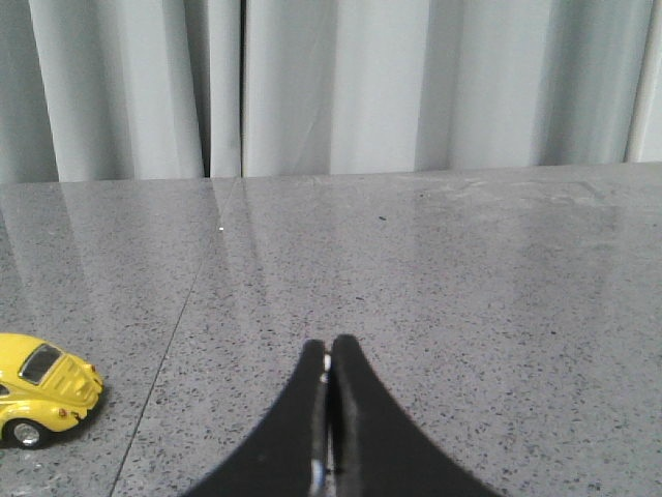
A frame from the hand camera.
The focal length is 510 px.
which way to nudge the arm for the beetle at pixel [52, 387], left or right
left
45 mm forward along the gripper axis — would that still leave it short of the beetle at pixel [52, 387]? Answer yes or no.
yes
